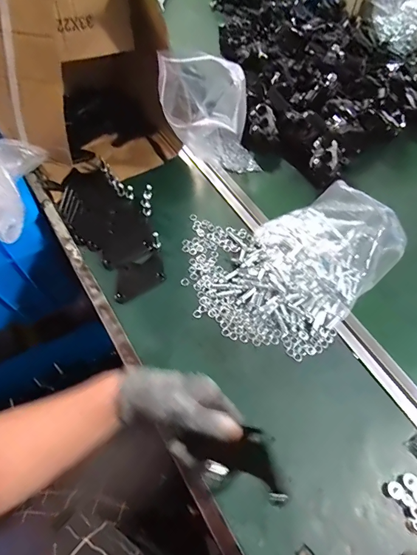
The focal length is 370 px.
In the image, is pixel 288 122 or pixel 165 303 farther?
pixel 288 122

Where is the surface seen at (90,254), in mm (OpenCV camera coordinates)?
(-191, -38, 593)

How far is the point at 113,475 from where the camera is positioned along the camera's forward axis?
0.534 m

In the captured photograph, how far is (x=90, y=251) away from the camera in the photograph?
1.955 feet

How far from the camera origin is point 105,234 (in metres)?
0.605

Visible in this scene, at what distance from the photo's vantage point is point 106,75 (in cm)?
71.0

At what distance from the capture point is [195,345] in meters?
0.528

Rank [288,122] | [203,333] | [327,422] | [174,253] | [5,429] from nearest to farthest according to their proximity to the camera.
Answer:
[5,429] → [327,422] → [203,333] → [174,253] → [288,122]

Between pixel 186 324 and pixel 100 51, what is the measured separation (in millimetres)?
460

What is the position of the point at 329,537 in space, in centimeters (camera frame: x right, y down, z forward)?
(13.6, 29.3, 41.3)

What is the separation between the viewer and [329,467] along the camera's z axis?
0.450m

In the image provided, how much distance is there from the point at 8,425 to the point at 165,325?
0.785 ft

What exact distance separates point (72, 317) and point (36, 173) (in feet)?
1.552

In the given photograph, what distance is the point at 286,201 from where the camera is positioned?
69.7 centimetres

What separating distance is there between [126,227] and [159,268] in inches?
3.75

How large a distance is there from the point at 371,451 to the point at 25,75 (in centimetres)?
70.8

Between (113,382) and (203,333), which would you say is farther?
(203,333)

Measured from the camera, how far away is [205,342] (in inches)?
20.83

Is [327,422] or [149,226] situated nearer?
[327,422]

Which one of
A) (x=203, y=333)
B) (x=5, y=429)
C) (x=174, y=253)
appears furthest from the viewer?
(x=174, y=253)

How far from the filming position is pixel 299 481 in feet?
1.448

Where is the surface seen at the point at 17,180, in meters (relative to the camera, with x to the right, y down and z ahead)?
(-0.324, -0.164, 0.620)

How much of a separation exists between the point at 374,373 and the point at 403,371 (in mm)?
44
